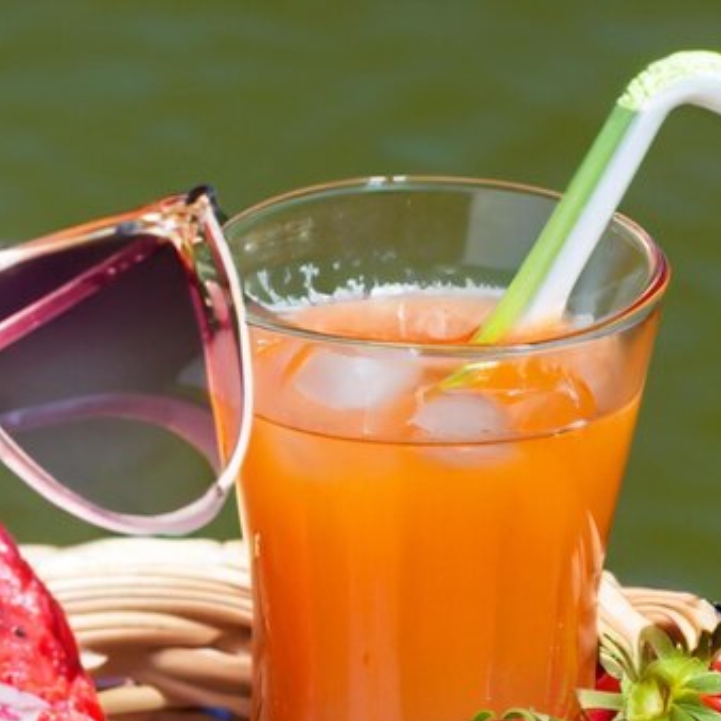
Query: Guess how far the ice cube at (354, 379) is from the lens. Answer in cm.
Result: 59.2 centimeters
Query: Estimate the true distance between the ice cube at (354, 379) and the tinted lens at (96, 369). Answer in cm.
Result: 5.9 centimeters
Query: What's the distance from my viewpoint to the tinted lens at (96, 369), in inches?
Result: 24.5 inches
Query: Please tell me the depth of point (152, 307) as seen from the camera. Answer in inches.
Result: 24.2 inches
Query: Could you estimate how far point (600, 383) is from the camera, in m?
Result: 0.600 meters
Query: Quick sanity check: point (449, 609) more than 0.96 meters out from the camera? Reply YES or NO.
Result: NO
